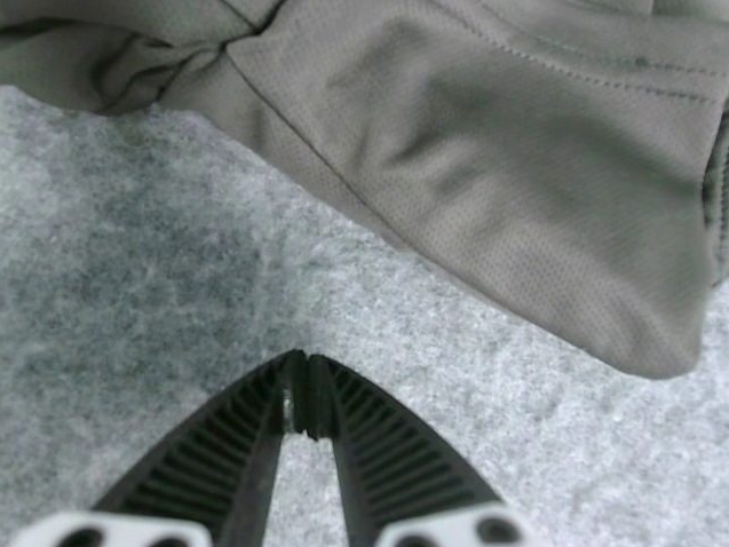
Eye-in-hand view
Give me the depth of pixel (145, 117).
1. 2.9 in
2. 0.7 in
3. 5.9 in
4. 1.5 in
3. 5.9 in
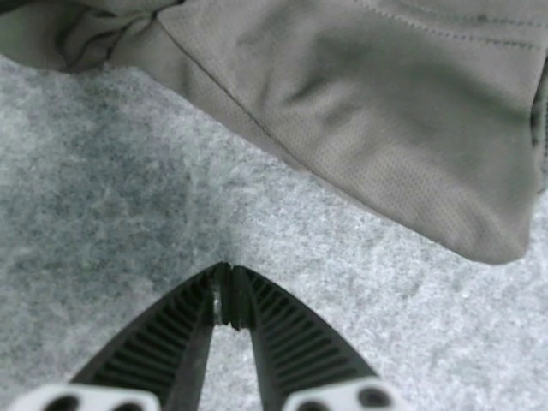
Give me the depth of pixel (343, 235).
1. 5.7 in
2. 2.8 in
1. 5.7 in
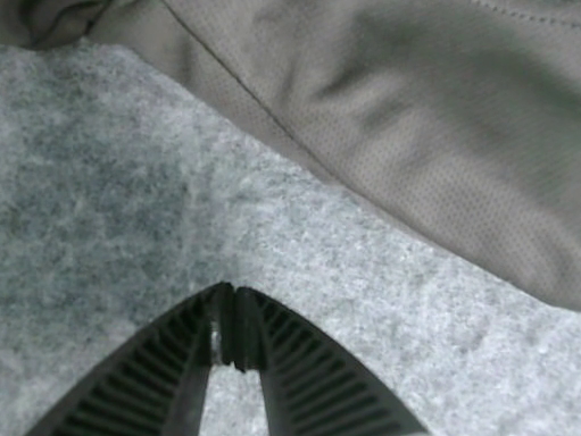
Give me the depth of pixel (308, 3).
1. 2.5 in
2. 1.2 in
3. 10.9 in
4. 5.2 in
4. 5.2 in
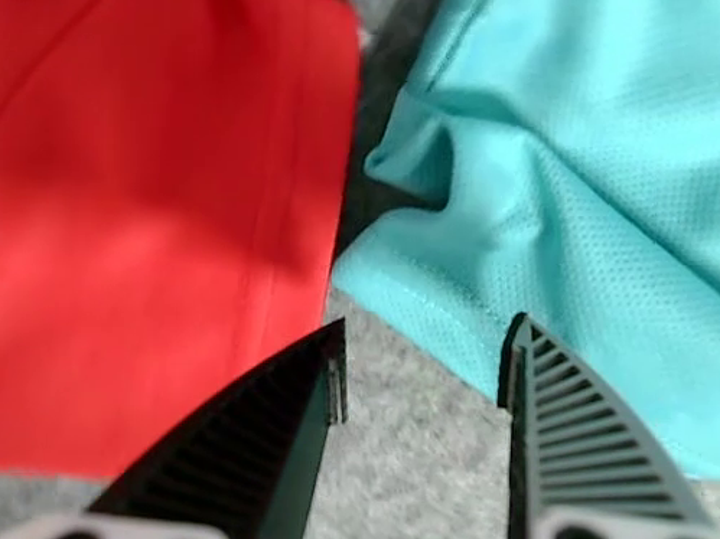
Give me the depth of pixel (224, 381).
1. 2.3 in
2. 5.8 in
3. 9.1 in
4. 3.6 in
2. 5.8 in
